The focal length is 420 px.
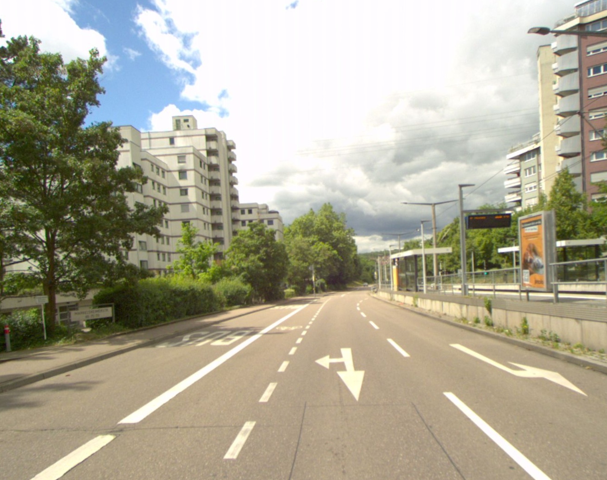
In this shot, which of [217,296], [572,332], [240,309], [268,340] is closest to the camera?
[572,332]

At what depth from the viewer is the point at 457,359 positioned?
8.63 m

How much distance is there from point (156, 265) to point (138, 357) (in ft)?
188

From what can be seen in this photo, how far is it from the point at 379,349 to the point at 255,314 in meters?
16.9

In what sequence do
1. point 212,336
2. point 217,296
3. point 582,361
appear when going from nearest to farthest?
1. point 582,361
2. point 212,336
3. point 217,296

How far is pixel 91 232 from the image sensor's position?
557 inches

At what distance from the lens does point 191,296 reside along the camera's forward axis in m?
22.3

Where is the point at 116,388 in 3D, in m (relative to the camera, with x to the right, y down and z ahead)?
(-3.33, 2.67, 7.47)

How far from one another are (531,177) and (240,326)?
73879 millimetres

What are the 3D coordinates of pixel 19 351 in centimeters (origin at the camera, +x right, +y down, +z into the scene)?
(-921, 368, 1392)

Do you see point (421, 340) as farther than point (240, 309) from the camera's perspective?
No

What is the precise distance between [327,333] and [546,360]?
764 cm

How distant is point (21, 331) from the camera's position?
1372 centimetres

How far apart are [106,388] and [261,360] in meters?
3.37

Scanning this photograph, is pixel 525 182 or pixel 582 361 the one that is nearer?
pixel 582 361

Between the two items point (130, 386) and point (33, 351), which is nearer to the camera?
point (130, 386)

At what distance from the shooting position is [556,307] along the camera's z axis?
8.87m

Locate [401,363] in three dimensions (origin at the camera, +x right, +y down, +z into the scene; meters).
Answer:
(2.07, 2.59, 8.41)

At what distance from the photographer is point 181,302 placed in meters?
20.8

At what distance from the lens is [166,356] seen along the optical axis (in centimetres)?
1082

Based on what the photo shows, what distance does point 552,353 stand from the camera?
26.6ft

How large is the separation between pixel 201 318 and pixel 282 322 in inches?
214

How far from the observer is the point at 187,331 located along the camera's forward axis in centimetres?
1633
